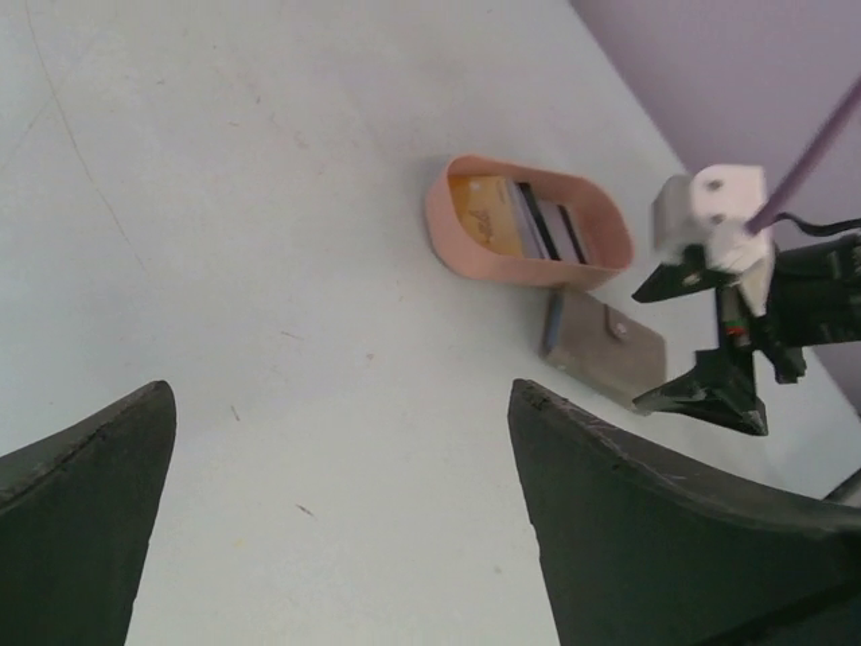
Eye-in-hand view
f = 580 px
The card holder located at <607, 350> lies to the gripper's right.
